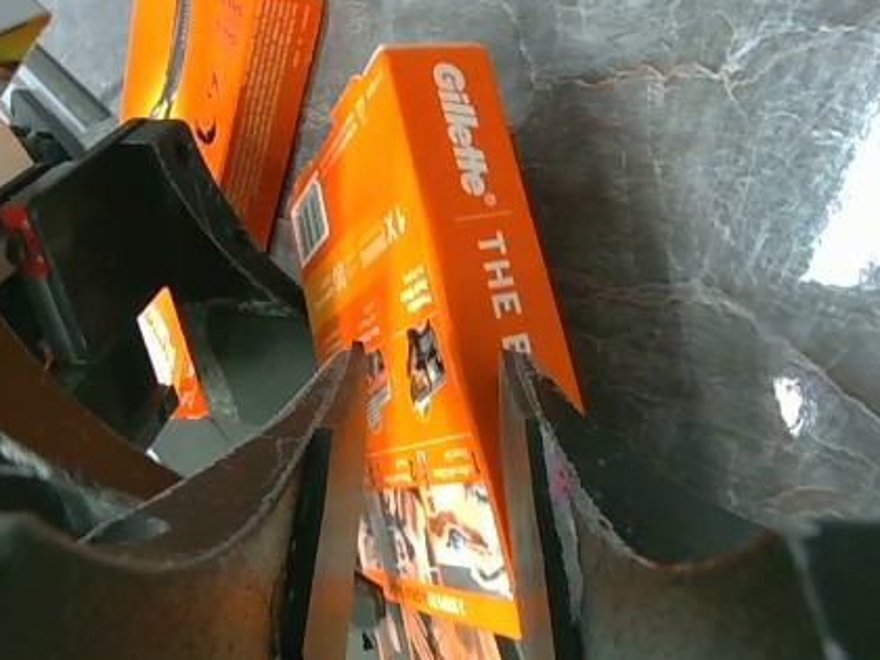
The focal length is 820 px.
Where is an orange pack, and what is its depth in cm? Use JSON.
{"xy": [420, 256], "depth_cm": 16.3}
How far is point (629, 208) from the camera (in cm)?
18.3
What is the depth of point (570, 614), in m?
0.07
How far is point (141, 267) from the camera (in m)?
0.24
